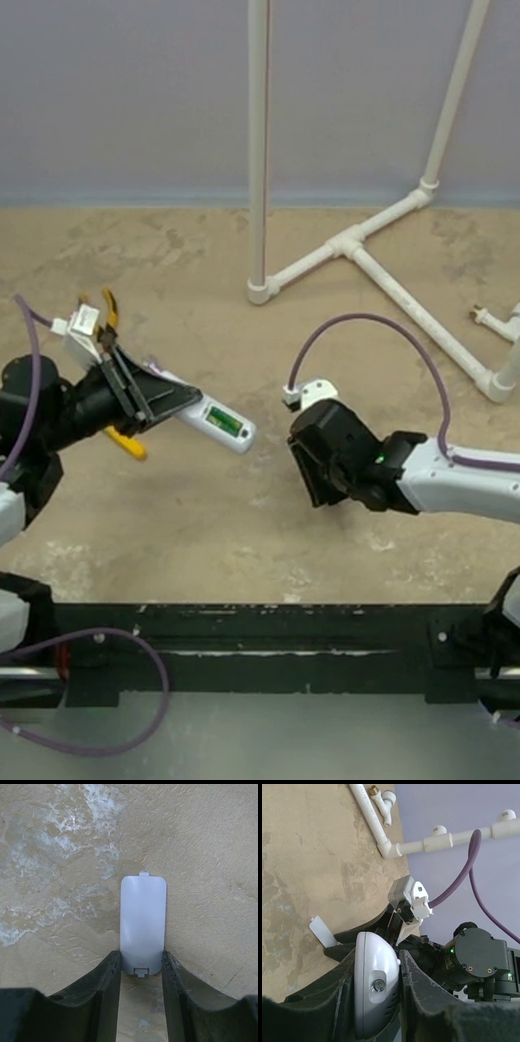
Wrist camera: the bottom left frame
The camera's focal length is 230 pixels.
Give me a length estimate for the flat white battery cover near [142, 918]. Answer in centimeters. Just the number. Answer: 6.6
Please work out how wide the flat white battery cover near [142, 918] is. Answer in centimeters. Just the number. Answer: 2.8
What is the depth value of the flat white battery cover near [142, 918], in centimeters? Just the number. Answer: 14.3
